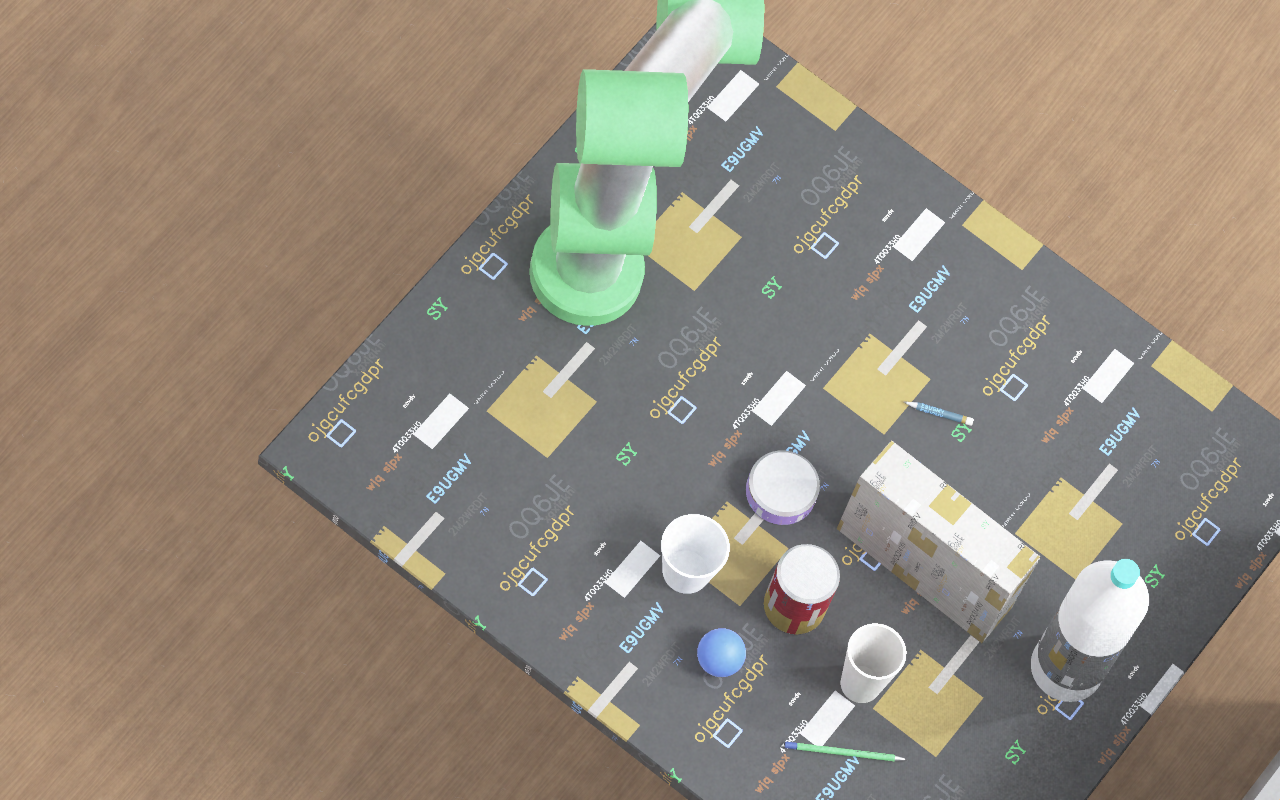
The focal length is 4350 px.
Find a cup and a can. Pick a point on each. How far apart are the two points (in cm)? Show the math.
Cup: pixel (693, 552), depth ≈ 514.1 cm
Can: pixel (782, 487), depth ≈ 515.5 cm
Difference in the image plane ≈ 13.1 cm
Depth difference = 515.5 - 514.1 = 1.4 cm
Distance = √(difference in the image plane² + depth difference²) = √(13.1² + 1.4²) = 13.2 cm
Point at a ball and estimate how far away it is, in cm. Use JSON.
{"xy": [721, 652], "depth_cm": 504.0}
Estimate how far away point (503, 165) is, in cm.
600.1
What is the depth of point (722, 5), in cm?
505.7
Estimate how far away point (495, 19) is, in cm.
609.0
